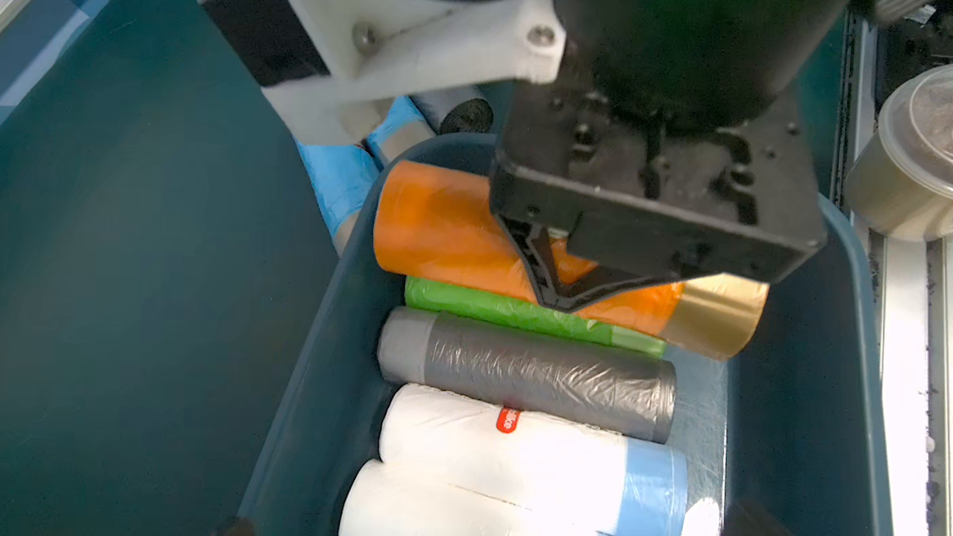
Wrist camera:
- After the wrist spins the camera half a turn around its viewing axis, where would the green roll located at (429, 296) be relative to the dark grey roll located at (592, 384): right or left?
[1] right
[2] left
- [1]
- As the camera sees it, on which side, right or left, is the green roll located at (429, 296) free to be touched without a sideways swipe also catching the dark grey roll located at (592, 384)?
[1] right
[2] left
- [2]
